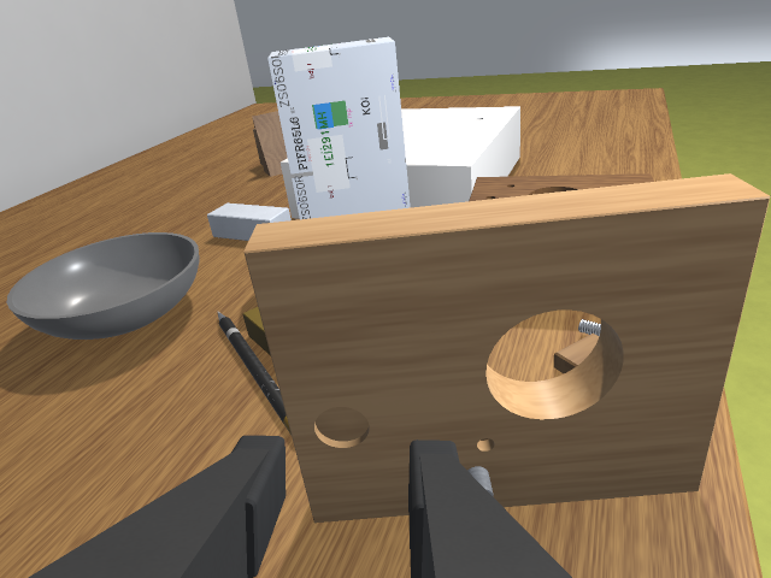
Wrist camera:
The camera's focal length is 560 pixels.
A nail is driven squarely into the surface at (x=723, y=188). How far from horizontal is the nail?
90 deg

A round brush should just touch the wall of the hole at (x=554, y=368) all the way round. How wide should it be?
4.7 cm

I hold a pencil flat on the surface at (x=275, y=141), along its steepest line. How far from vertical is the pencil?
20 deg

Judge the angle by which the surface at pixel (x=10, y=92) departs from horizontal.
90 deg

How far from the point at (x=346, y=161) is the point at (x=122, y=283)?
19.8 cm

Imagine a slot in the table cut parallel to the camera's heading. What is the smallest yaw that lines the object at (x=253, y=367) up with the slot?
27 deg

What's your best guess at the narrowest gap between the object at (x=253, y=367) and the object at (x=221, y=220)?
11.6 cm

